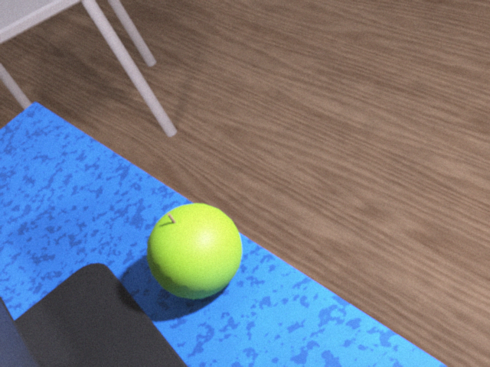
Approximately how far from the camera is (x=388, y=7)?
6.726ft

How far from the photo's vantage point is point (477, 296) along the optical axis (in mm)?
1343

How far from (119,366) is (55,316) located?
104 millimetres

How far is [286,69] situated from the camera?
2.04m

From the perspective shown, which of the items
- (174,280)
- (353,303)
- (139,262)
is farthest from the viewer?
(353,303)

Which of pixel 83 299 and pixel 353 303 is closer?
pixel 83 299

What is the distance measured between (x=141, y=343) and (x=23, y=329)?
0.443 feet

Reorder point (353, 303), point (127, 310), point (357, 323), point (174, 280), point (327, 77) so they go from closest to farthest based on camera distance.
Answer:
point (357, 323), point (174, 280), point (127, 310), point (353, 303), point (327, 77)

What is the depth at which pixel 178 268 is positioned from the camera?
2.025 feet

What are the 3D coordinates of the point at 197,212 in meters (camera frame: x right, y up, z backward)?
(-0.037, -0.023, -0.633)

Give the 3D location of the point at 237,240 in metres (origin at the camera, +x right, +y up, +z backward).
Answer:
(-0.006, -0.046, -0.640)

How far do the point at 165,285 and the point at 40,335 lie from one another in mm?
144

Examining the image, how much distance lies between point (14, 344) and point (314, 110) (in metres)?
1.40

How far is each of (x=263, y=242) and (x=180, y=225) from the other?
1022mm

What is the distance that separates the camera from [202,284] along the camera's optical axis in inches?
24.52

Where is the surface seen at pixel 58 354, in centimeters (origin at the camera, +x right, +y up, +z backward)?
(-15.7, -14.4, -67.2)

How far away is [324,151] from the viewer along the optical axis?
5.775 feet

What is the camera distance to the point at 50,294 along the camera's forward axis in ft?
2.40

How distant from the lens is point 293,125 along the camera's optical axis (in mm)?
1871

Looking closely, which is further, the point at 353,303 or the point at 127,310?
the point at 353,303

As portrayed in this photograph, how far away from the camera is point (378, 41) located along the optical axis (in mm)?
1963

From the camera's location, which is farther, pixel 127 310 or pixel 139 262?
pixel 139 262

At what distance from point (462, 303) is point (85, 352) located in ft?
2.79
